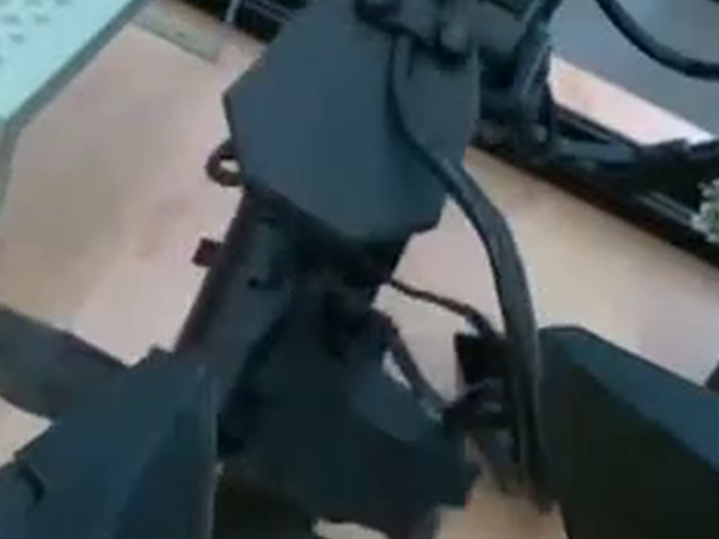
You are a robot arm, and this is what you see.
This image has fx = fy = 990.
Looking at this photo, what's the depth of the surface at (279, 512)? ~0.322 m
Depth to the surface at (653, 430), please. ~0.083 m
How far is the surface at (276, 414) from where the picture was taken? ~0.296 m
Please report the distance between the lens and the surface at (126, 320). ~0.457 m
